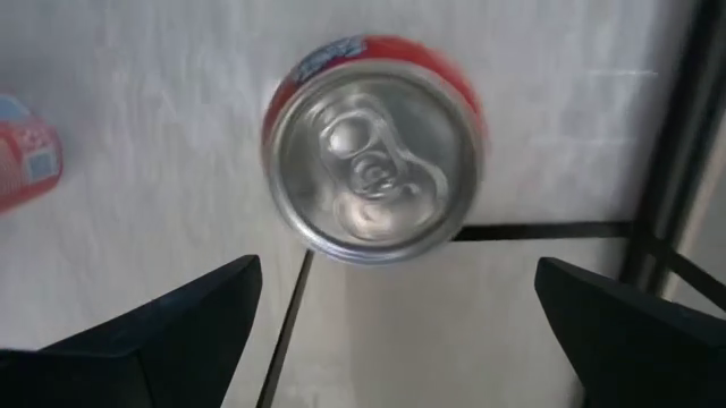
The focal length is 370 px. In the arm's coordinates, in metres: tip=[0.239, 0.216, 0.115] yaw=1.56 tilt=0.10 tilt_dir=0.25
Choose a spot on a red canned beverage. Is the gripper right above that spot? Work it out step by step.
Red canned beverage: pixel (374, 129)
Going straight down, the gripper lands at: (398, 264)
Error right in the picture ≈ -0.007 m
Error up in the picture ≈ 0.041 m
Picture right, in the arm's axes = (cos(yaw), sin(yaw)) = (cos(1.56), sin(1.56)) = (0.011, 1.000)
Picture up, in the arm's axes = (-sin(yaw), cos(yaw)) = (-1.000, 0.011)
Move = error right × picture right + error up × picture up = -0.007 × (0.011, 1.000) + 0.041 × (-1.000, 0.011) = (-0.041, -0.007) m
Goal = tip + move = (0.239, 0.216) + (-0.041, -0.007) = (0.198, 0.209) m
Length of the move = √((-0.041)² + (-0.007)²) = 0.042 m
Lined up (within 0.02 m)? 0.042 ≥ 0.02, so no
